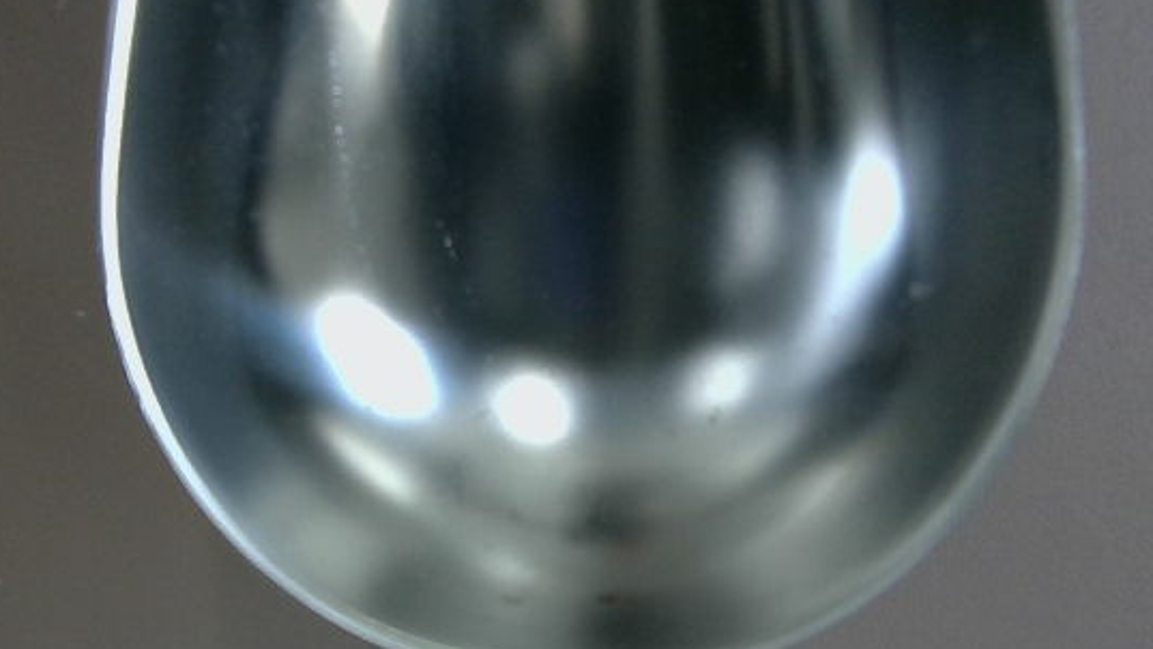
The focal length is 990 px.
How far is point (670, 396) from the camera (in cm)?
13.0
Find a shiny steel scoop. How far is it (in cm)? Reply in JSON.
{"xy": [587, 297], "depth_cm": 13.1}
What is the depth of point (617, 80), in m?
0.130
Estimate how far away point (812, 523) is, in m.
0.125
